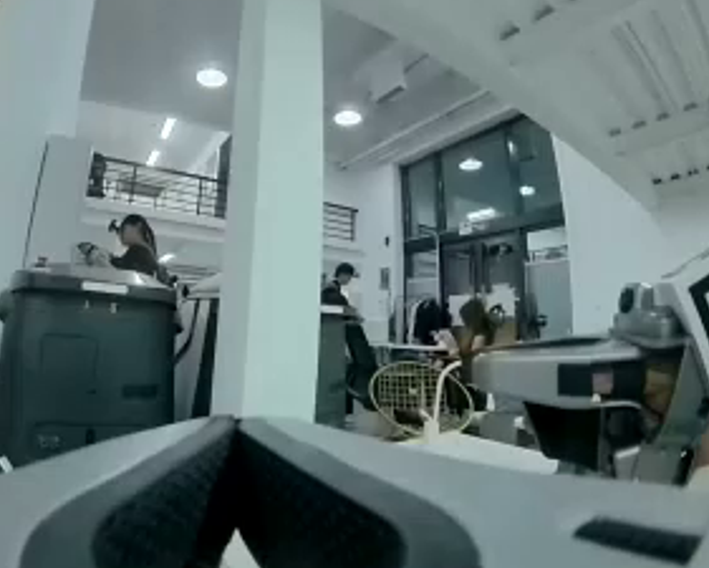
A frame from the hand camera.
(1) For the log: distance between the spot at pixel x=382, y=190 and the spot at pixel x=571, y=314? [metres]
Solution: roughly 3.782 metres
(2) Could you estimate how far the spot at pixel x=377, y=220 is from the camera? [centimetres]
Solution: roughly 715.6 centimetres
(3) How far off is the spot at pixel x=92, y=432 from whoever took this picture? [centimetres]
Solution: roughly 87.8 centimetres
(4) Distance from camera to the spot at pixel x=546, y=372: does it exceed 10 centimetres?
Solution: yes
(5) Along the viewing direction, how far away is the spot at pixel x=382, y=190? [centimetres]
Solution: roughly 718.4 centimetres
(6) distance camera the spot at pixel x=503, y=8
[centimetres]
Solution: roughly 184.8 centimetres
